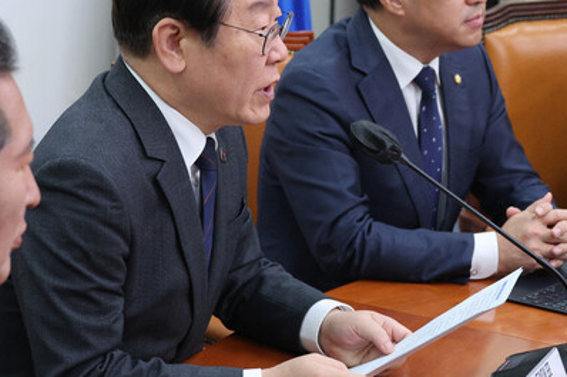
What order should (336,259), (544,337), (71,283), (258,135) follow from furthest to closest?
(258,135) → (336,259) → (544,337) → (71,283)

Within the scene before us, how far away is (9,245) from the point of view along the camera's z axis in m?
1.23

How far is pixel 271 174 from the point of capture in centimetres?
242

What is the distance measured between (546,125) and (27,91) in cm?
133

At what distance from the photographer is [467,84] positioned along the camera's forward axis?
2567mm

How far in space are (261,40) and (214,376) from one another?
0.48 metres

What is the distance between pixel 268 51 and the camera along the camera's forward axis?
1.77 meters

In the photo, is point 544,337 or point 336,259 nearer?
point 544,337

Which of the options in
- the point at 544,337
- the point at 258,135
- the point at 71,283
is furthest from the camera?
the point at 258,135

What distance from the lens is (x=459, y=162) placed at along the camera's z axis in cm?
251

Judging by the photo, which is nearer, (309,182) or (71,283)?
(71,283)

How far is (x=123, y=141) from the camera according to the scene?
5.53ft

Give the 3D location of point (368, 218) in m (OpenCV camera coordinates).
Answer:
(0.15, 0.05, 2.26)

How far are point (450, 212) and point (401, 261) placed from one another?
1.23ft

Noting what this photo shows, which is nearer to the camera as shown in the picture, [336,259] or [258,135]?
[336,259]

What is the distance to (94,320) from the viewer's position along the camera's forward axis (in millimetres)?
1588

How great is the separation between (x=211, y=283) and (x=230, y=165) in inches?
7.3

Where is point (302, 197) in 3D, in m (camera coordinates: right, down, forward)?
(0.03, 0.02, 2.28)

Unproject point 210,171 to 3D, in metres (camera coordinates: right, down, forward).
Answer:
(-0.11, -0.02, 1.83)

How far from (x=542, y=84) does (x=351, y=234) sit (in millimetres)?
1137

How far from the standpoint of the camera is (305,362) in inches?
62.6

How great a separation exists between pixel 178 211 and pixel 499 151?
1.08 m

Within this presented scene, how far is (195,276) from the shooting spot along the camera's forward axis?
175cm
